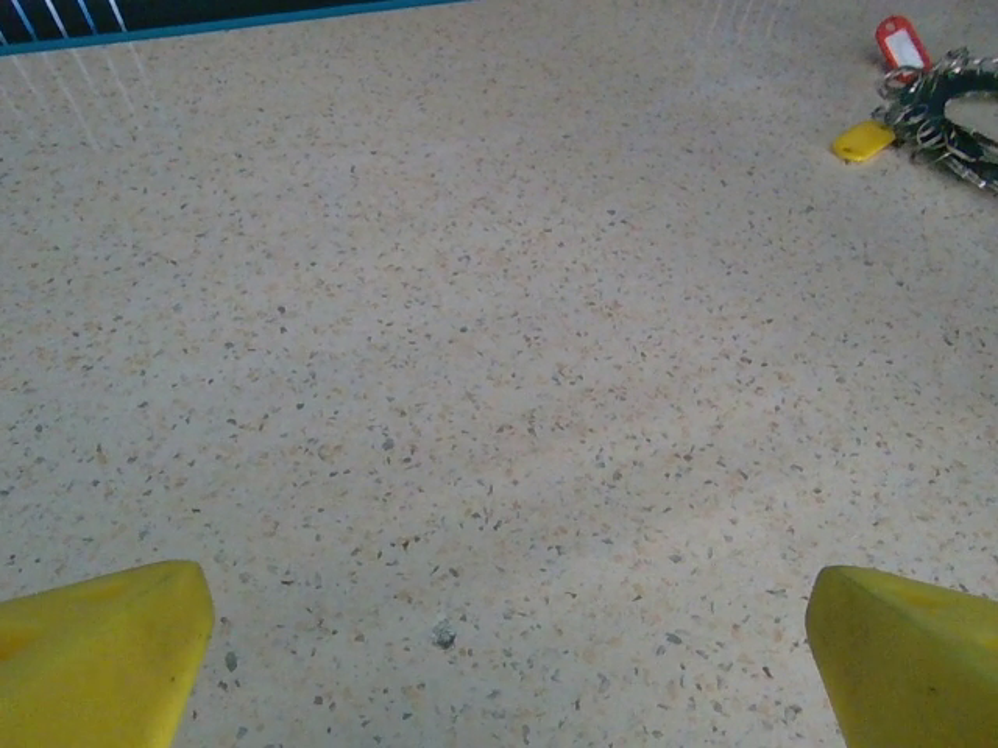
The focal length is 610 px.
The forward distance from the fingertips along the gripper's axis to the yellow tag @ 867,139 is 320 millimeters.
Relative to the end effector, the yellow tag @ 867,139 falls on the right.
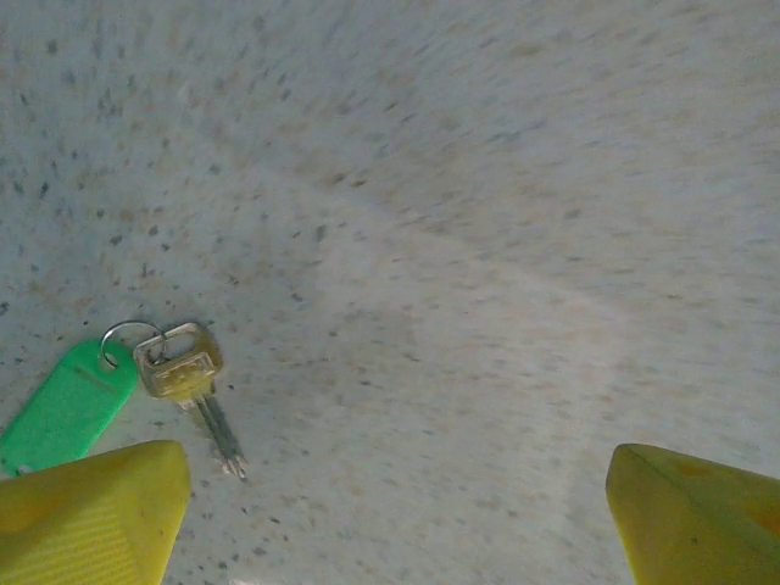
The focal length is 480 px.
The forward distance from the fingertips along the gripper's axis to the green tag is 42 millimeters.
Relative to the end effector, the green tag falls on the left.
